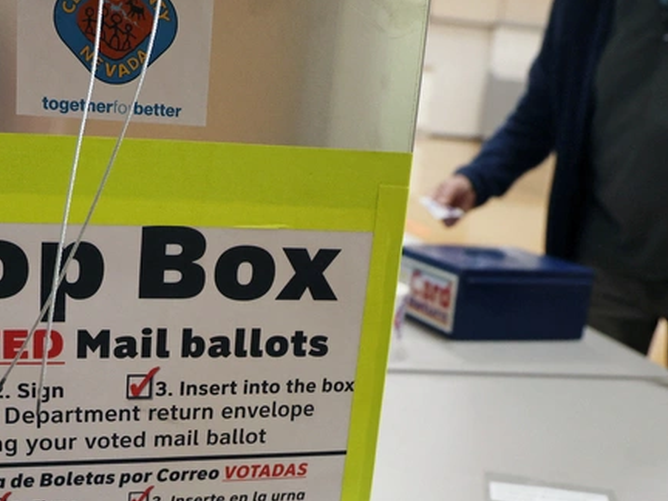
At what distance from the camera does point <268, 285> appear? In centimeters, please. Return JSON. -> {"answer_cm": 65.6}
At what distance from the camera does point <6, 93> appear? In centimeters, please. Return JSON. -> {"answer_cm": 60.3}
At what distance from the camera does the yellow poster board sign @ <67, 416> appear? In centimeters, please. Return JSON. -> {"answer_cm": 65.3}
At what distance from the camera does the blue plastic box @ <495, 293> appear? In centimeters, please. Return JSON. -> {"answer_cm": 148.0}
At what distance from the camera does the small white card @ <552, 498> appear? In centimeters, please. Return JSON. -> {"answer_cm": 97.6}
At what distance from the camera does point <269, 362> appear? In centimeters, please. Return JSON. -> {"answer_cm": 67.0}
